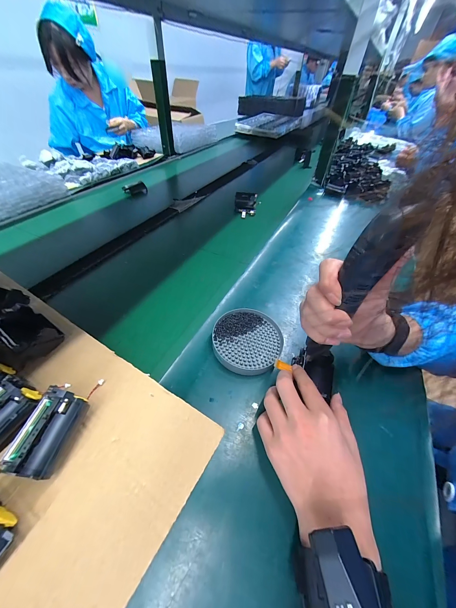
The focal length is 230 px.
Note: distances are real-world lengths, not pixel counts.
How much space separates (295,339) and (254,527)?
24.9cm

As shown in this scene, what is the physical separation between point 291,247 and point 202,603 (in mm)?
587

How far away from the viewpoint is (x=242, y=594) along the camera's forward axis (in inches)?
8.02

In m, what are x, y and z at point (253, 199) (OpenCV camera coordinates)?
(0.083, -0.342, 0.741)

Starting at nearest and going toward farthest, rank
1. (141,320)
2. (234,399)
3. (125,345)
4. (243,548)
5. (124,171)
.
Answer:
(243,548), (234,399), (125,345), (141,320), (124,171)

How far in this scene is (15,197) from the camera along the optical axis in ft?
1.982

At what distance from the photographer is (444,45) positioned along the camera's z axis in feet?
3.815

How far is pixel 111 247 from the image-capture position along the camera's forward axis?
1.823 feet

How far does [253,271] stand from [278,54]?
234.3cm

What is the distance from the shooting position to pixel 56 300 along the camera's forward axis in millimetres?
434

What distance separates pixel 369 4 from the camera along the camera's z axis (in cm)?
49.0

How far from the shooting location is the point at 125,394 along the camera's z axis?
0.868 feet

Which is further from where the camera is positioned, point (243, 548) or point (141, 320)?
point (141, 320)

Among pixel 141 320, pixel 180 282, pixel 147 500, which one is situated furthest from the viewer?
pixel 180 282

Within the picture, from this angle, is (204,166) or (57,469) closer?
(57,469)

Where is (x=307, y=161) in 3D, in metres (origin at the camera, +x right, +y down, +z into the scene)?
(0.359, -0.640, 1.018)

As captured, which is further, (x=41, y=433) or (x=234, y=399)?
(x=234, y=399)

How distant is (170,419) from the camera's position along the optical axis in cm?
24.7

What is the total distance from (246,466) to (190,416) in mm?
92

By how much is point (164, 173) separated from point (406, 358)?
3.577ft

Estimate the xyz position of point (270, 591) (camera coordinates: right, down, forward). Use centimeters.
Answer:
(3.9, 26.3, 20.7)

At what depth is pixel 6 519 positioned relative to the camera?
0.174 m

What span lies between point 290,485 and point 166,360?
0.229 metres
